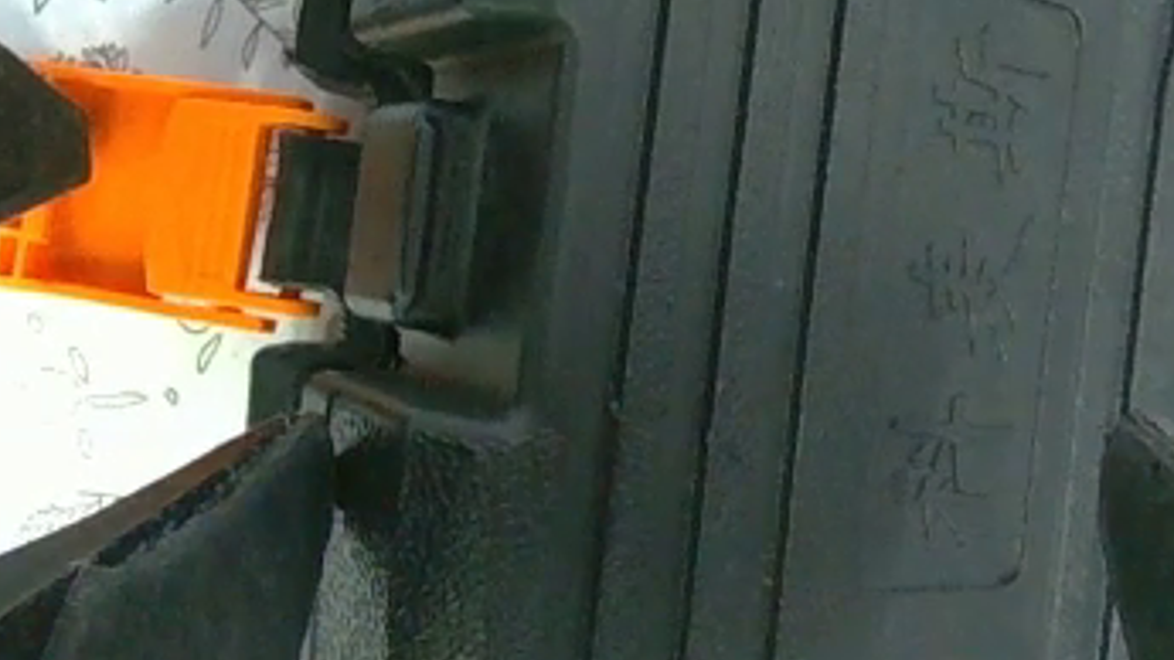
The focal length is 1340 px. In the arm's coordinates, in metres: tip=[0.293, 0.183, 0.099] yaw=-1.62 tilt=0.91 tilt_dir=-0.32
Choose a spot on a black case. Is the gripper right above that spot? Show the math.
Black case: at (808, 130)
Going straight down, the gripper lands at: (713, 447)
Error right in the image ≈ 0.011 m
Error up in the image ≈ 0.036 m
Image right, in the arm's axes = (cos(yaw), sin(yaw)) = (cos(-1.62), sin(-1.62)) = (-0.049, -0.999)
Image up, in the arm's axes = (-sin(yaw), cos(yaw)) = (0.999, -0.049)
Move = error right × image right + error up × image up = 0.011 × (-0.049, -0.999) + 0.036 × (0.999, -0.049) = (0.035, -0.013) m
Target = tip + move = (0.293, 0.183) + (0.035, -0.013) = (0.328, 0.170) m
Length of the move = √(0.035² + (-0.013)²) = 0.037 m
Lined up (within 0.02 m)? 0.037 ≥ 0.02, so no
